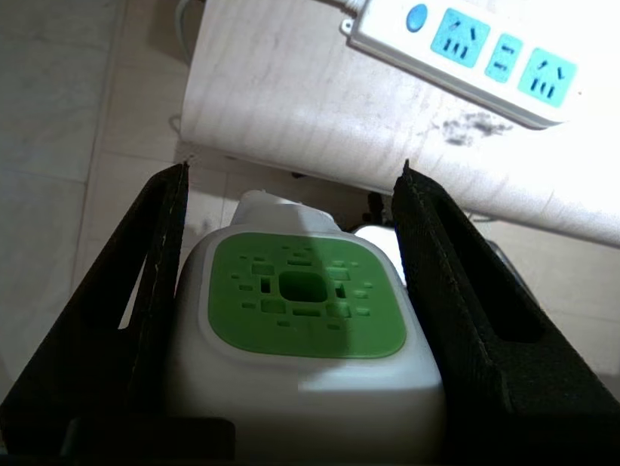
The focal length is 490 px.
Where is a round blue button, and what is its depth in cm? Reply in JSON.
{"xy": [418, 11], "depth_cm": 34.2}
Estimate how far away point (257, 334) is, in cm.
7.5
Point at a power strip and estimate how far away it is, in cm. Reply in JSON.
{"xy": [465, 49], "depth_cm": 34.4}
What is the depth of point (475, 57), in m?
0.344
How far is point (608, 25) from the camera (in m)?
0.376
